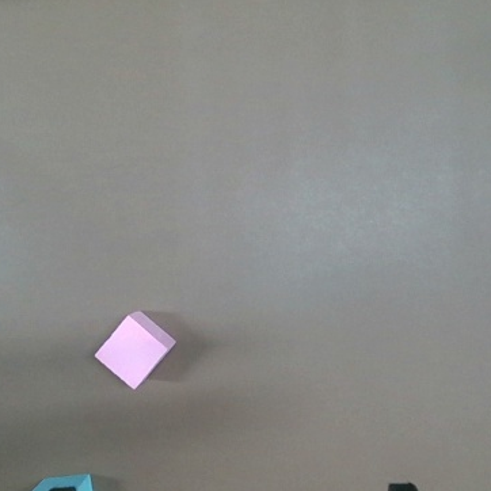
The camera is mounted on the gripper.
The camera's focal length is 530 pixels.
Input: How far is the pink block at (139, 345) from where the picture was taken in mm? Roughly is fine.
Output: That's 585 millimetres.
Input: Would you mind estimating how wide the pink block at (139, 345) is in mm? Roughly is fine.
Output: About 60 millimetres.
